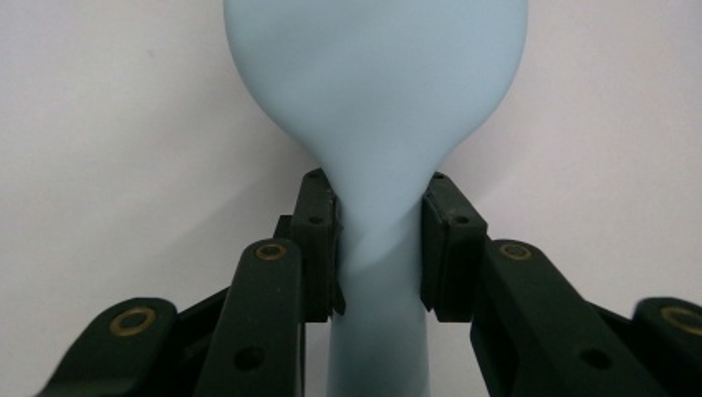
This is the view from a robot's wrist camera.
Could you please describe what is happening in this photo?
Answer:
A black two-fingered gripper is holding a smooth, light blue object by its narrow stem. The object widens into a rounded shape that runs past the top of the photo. Behind it is a plain, whitish surface with soft shadows.
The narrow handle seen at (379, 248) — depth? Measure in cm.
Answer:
The camera is 9.2cm from the narrow handle seen at (379, 248).
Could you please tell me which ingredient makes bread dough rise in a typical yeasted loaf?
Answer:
Yeast
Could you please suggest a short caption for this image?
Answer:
Gripper holding a light blue, spoon-like object
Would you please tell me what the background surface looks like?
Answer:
It is a plain, whitish surface with faint, soft shadows.
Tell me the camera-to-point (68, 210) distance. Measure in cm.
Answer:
Roughly 12.6cm from the viewpoint.
